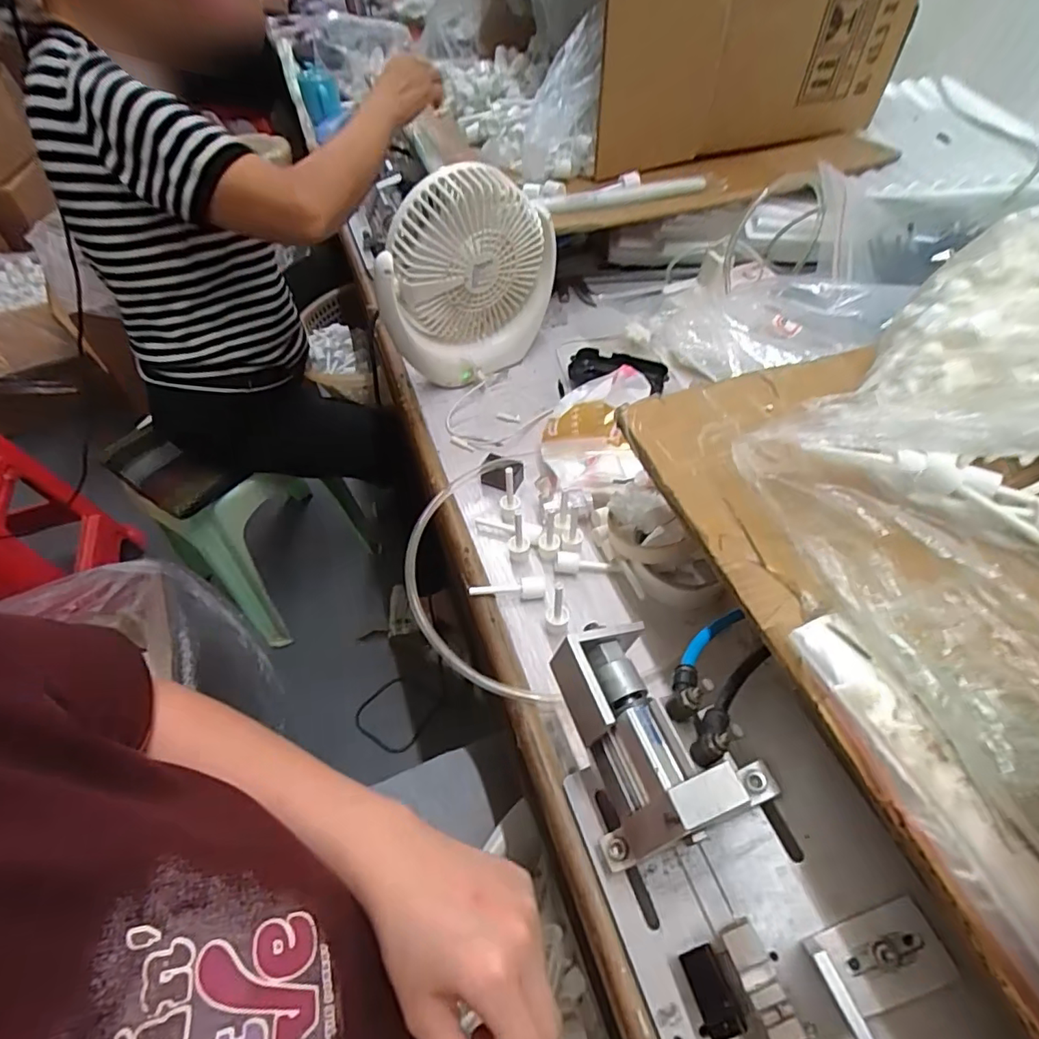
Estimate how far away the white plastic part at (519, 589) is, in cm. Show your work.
Edges: (469, 595), (546, 585)
Physical size: about 6.7 cm
Size in the image = sqrt((546 - 469)^2 + (595 - 585)^2) = 78 px
Focal length: about 550 px
Depth = focal length * physical size / size in the image = 550 * 6.7 / 78 = 47.2 cm
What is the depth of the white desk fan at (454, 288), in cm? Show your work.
Edges: (461, 161), (461, 388)
Physical size: about 24.5 cm
Size in the image = 388 - 161 = 227 px
Depth = focal length * physical size / size in the image = 550 * 24.5 / 227 = 59.4 cm
